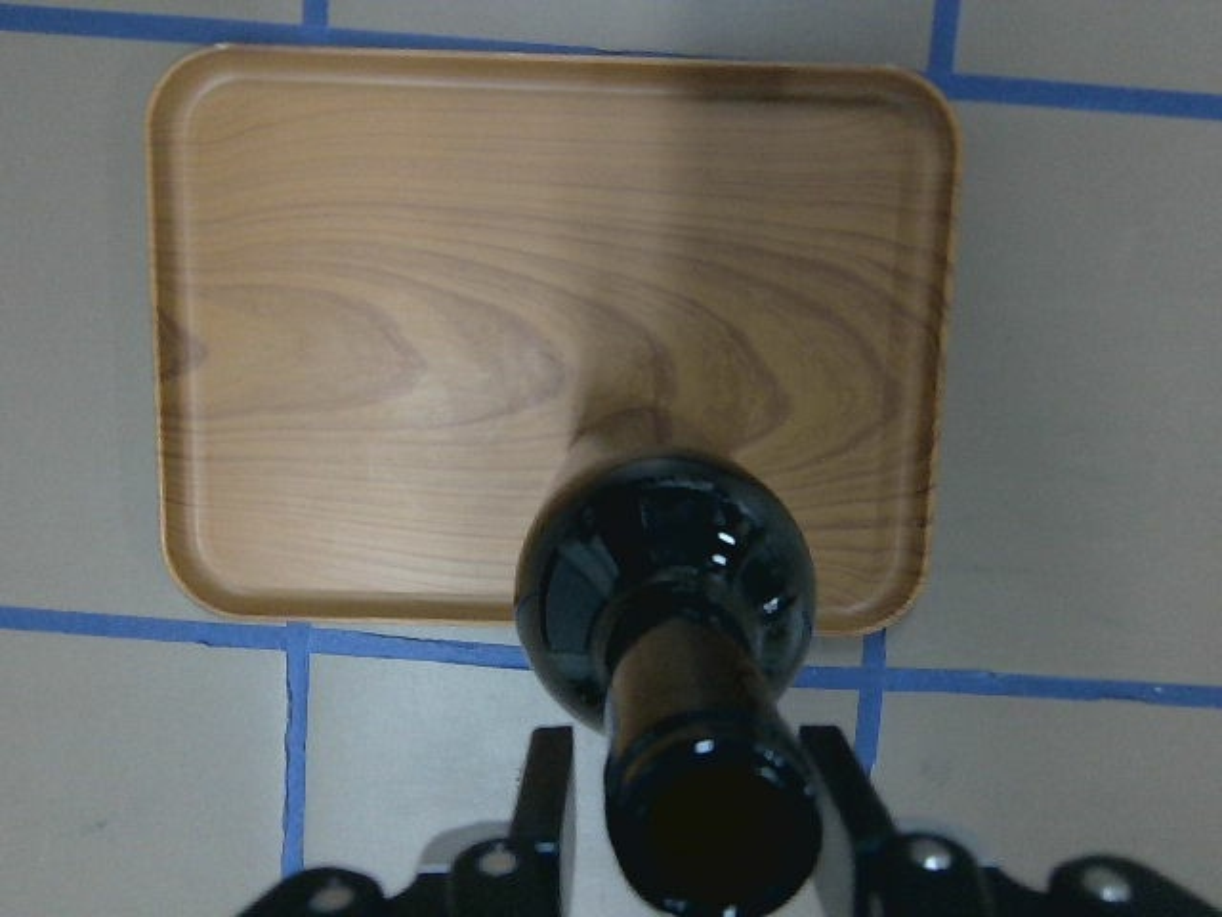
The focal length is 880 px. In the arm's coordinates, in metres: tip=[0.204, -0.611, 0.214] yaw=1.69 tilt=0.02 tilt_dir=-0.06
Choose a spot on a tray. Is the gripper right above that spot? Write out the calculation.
Tray: at (430, 262)
Going straight down, the gripper lands at: (684, 778)
Error right in the image ≈ -0.085 m
Error up in the image ≈ 0.113 m
Image right, in the arm's axes = (cos(yaw), sin(yaw)) = (cos(1.69), sin(1.69)) = (-0.119, 0.993)
Image up, in the arm's axes = (-sin(yaw), cos(yaw)) = (-0.993, -0.119)
Move = error right × image right + error up × image up = -0.085 × (-0.119, 0.993) + 0.113 × (-0.993, -0.119) = (-0.102, -0.098) m
Goal = tip + move = (0.204, -0.611) + (-0.102, -0.098) = (0.102, -0.709) m
Distance to move = √((-0.102)² + (-0.098)²) = 0.141 m
Lined up (within 0.02 m)? 0.141 ≥ 0.02, so no
